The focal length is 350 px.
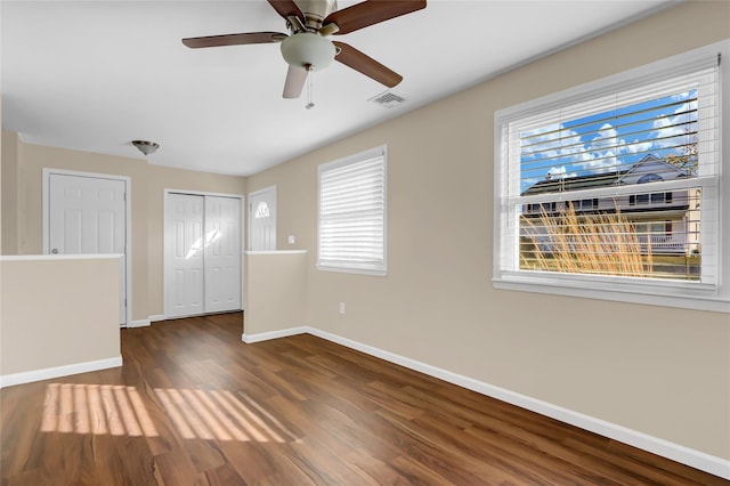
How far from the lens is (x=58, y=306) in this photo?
10.9 feet

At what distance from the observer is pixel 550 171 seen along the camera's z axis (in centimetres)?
248

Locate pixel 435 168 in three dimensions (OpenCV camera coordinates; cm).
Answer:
(64, -68, 318)

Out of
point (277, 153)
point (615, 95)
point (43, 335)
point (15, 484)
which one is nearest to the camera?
point (15, 484)

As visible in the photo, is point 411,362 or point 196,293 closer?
point 411,362

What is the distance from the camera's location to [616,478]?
5.88 feet

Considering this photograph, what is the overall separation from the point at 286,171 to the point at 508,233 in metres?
3.72

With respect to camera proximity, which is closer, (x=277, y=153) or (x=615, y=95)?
(x=615, y=95)

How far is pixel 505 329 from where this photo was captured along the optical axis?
105 inches

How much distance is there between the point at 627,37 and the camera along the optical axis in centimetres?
209

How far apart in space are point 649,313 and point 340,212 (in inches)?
123

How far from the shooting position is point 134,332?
16.0 ft

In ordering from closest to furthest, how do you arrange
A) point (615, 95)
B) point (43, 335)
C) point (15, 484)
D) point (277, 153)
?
point (15, 484) < point (615, 95) < point (43, 335) < point (277, 153)

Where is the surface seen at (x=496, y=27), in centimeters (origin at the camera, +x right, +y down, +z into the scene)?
(79, -129, 211)

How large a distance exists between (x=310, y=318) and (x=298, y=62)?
359 cm

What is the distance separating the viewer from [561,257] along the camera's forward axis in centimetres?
243

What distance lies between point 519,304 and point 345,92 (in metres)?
2.20

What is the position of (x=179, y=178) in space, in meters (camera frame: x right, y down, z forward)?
(-3.08, -1.07, 5.84)

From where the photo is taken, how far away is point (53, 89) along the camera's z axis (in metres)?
2.93

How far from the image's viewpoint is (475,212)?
9.37ft

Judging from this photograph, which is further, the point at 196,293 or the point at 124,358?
the point at 196,293

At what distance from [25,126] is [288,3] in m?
3.99

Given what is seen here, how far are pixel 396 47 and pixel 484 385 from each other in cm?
257
